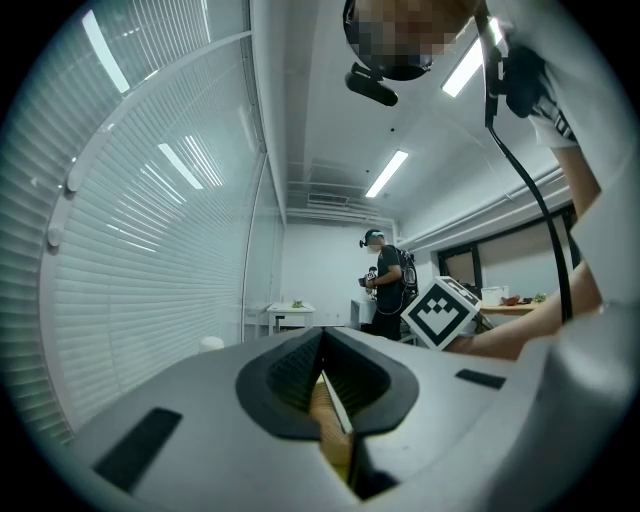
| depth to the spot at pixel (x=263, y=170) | 1.3 meters |
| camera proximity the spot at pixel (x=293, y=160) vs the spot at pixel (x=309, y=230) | the spot at pixel (x=293, y=160) |
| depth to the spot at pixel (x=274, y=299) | 2.2 meters |
